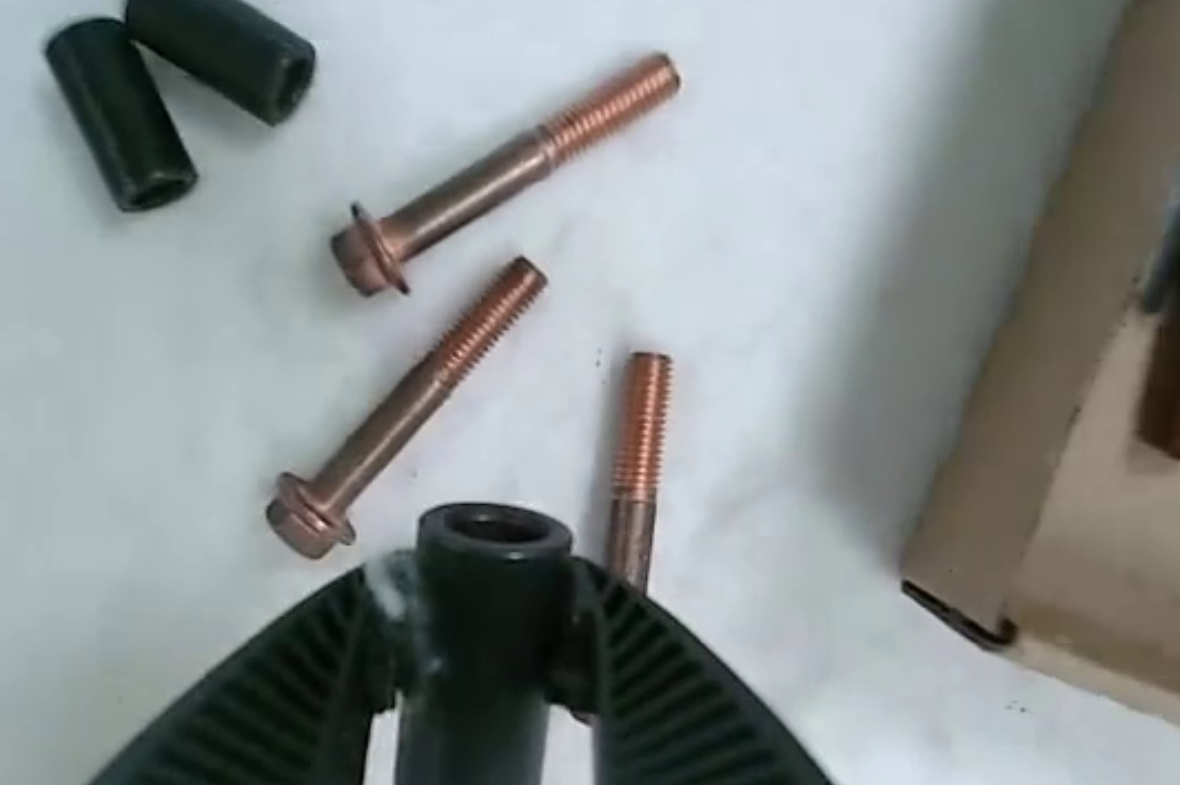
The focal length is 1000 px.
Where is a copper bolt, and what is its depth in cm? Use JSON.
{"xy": [371, 247], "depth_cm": 19.1}
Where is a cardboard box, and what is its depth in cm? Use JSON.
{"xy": [1052, 551], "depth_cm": 19.0}
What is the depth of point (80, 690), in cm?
22.1
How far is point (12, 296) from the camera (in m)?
0.215
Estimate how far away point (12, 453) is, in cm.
21.8
